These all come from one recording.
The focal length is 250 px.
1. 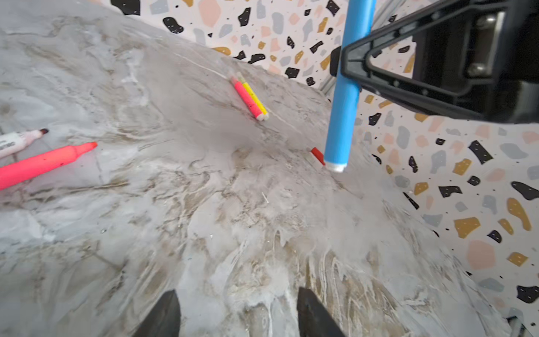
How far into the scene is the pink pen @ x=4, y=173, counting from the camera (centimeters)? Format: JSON {"estimate_cm": 17.0}
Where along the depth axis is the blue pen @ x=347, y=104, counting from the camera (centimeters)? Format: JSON {"estimate_cm": 16.2}
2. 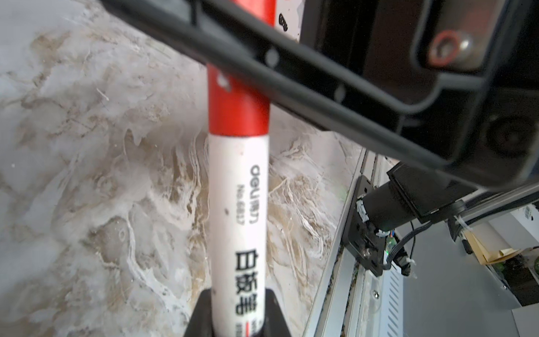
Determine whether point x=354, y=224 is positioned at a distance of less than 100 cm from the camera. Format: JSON {"estimate": true}
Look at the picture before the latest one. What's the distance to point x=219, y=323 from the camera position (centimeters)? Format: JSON {"estimate_cm": 21.5}
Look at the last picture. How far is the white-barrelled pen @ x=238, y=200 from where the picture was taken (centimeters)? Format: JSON {"estimate_cm": 5.8}
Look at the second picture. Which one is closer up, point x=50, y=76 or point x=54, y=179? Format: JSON {"estimate": "point x=54, y=179"}
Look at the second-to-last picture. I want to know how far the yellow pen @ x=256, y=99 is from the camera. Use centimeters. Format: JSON {"estimate_cm": 49.9}
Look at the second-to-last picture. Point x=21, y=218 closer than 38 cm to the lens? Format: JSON {"estimate": true}
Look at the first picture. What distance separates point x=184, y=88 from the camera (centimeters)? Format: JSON {"estimate_cm": 40.2}
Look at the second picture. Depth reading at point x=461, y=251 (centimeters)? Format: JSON {"estimate_cm": 65.6}
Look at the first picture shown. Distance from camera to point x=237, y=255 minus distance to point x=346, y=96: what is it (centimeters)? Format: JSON {"estimate_cm": 10.8}
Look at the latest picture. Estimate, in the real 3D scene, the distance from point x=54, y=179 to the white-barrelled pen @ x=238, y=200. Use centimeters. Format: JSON {"estimate_cm": 20.1}
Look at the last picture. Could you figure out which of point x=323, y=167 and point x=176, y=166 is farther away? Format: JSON {"estimate": "point x=323, y=167"}
